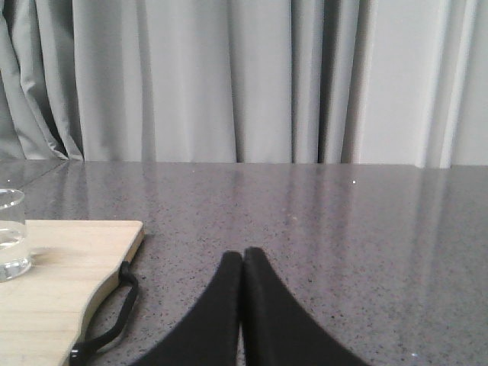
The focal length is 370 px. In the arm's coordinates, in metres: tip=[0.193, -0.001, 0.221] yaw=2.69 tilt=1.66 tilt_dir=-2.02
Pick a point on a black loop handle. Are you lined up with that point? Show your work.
Black loop handle: pixel (84, 350)
Where the gripper would land, going straight down: below the image
Error right in the image ≈ -0.097 m
Error up in the image ≈ 0.090 m
Image right, in the arm's axes = (cos(yaw), sin(yaw)) = (cos(2.69), sin(2.69)) = (-0.900, 0.436)
Image up, in the arm's axes = (-sin(yaw), cos(yaw)) = (-0.436, -0.900)
Move = error right × image right + error up × image up = -0.097 × (-0.900, 0.436) + 0.090 × (-0.436, -0.900) = (0.048, -0.123) m
New position = tip + move = (0.193, -0.001) + (0.048, -0.123) = (0.241, -0.124) m
Distance to move = √(0.048² + (-0.123)²) = 0.132 m
Lined up (within 0.02 m)? 0.132 ≥ 0.02, so no
